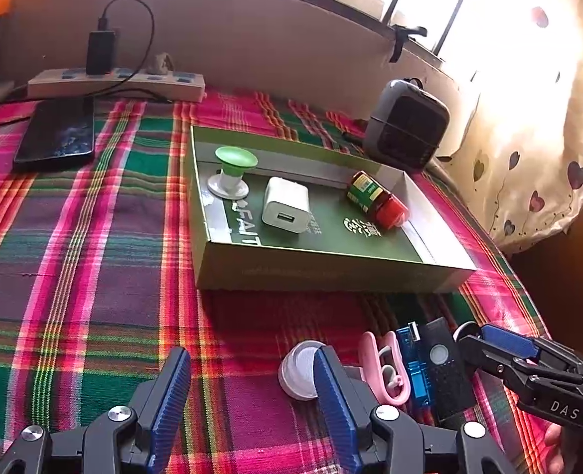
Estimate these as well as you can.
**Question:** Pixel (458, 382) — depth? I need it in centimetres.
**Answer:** Approximately 15.5 cm.

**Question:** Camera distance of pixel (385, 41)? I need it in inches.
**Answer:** Pixel (385, 41) sits about 19.2 in away.

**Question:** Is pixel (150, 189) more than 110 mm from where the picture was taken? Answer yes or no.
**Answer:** Yes

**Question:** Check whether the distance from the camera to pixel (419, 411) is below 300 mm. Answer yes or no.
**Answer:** Yes

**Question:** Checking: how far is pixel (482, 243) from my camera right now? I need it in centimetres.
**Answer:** 40.8 cm from the camera.

